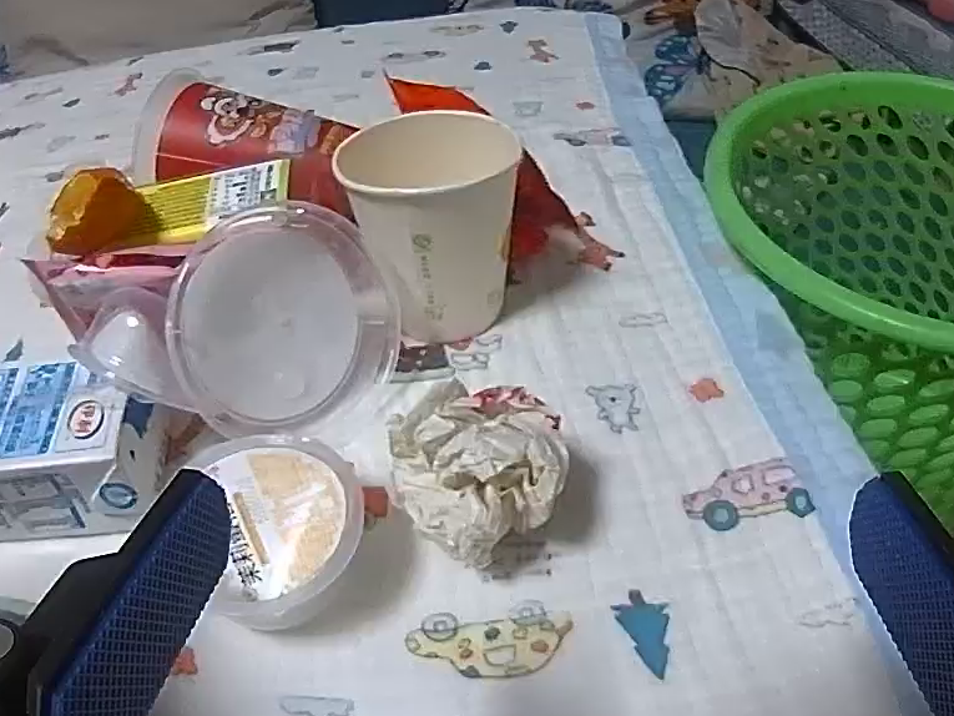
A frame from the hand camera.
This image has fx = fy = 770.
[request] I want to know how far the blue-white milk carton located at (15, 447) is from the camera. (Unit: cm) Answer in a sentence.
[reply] The blue-white milk carton located at (15, 447) lies at roughly 22.3 centimeters from the camera.
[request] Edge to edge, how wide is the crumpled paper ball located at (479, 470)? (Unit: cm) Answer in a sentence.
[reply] To grasp the crumpled paper ball located at (479, 470), the gripper must open about 5.7 centimeters.
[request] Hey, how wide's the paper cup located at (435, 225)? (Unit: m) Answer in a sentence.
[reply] The estimated width of the paper cup located at (435, 225) is 0.064 meters.
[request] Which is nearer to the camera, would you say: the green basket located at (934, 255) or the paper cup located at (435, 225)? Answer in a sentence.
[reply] Looking at the green basket located at (934, 255) and the paper cup located at (435, 225), the camera sits closer to the paper cup.
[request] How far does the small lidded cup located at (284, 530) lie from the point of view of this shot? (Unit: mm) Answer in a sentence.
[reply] The estimated depth of the small lidded cup located at (284, 530) from the camera is 220 millimeters.
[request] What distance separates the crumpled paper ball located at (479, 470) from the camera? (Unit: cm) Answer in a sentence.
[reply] The crumpled paper ball located at (479, 470) is at a depth of 22.0 centimeters.
